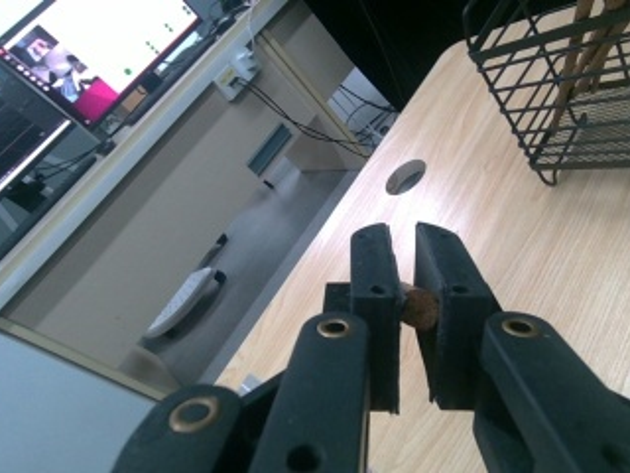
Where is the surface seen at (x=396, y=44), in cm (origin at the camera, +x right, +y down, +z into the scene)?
(27.1, -63.2, 138.4)

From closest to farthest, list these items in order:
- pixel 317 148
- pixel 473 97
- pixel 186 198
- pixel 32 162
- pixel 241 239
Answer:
1. pixel 473 97
2. pixel 186 198
3. pixel 32 162
4. pixel 317 148
5. pixel 241 239

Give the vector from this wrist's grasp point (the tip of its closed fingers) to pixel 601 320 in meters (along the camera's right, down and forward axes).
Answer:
(0.136, 0.039, 0.107)

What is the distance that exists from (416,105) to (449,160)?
14.9cm

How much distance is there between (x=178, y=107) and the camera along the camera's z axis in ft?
4.492

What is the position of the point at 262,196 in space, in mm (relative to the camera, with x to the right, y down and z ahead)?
(-278, -221, 2386)

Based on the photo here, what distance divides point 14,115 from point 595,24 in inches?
68.77

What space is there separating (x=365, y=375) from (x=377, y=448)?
9.32 inches

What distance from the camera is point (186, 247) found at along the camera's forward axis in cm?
146.7

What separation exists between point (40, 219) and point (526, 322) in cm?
163.5

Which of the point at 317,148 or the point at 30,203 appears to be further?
the point at 317,148

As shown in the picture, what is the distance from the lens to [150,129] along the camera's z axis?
133.3 cm

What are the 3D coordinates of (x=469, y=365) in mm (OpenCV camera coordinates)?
(29, 24, 78)

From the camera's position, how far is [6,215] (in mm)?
1699

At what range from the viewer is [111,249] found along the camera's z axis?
1340 mm

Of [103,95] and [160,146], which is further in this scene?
[103,95]

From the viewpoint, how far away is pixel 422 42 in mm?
1448

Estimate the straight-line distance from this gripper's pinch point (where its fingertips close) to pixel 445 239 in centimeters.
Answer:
1.7

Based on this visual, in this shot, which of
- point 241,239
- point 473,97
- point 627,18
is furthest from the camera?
point 241,239

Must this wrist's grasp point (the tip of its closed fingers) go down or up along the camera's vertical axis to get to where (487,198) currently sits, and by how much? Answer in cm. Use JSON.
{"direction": "up", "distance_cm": 3.9}

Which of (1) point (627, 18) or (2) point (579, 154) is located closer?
(1) point (627, 18)

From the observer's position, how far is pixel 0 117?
4.854ft

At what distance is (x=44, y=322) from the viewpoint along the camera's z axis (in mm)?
1265

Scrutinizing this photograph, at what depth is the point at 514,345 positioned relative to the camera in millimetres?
64

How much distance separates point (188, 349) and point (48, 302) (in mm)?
665

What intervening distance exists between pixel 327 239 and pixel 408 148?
0.137 metres

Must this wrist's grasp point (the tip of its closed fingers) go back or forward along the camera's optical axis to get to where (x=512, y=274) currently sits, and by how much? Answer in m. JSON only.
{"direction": "forward", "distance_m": 0.165}
